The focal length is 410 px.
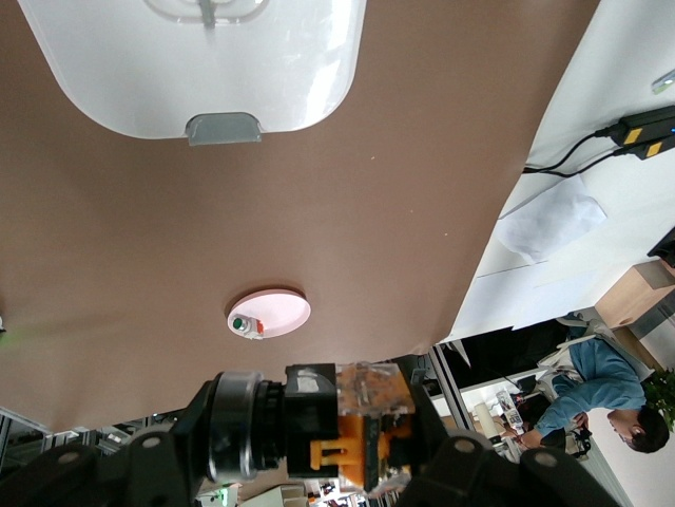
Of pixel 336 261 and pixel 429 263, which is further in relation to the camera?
pixel 429 263

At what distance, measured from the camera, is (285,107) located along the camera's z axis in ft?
1.183

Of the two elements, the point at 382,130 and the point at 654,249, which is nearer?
the point at 382,130

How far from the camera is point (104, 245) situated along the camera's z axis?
25.37 inches

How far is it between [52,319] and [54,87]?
486 millimetres

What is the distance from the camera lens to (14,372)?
858 mm

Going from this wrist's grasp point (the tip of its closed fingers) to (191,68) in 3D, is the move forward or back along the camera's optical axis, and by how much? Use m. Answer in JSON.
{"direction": "forward", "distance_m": 0.151}

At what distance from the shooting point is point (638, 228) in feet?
3.461

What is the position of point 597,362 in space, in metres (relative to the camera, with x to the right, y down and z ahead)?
(1.289, 0.526, 2.035)

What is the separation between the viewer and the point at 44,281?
67.5 centimetres

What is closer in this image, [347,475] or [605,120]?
[347,475]

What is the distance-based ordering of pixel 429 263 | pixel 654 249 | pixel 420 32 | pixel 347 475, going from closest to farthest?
pixel 347 475, pixel 420 32, pixel 429 263, pixel 654 249

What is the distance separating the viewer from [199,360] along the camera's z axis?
40.00 inches

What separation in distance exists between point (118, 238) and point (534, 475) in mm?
677

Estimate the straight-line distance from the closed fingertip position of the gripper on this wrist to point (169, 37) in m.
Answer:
0.283

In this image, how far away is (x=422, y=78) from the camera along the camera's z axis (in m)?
0.548

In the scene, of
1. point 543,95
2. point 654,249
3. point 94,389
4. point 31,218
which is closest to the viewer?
point 31,218

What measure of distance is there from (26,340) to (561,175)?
42.81 inches

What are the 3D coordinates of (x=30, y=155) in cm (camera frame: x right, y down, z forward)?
(-38.3, -12.6, 49.9)

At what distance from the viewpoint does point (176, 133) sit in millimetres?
356

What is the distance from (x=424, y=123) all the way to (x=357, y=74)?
0.457 ft

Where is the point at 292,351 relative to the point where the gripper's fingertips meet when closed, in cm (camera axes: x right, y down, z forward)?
(-11.9, 18.8, 93.6)

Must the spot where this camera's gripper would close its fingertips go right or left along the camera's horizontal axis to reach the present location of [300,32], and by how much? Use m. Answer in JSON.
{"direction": "left", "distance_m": 0.021}

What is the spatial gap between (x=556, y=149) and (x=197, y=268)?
68.5 centimetres

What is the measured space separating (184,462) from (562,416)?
2245 millimetres

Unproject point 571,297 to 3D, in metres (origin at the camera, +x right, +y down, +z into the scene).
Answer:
(0.745, 0.127, 1.314)

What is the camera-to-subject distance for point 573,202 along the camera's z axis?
866 mm
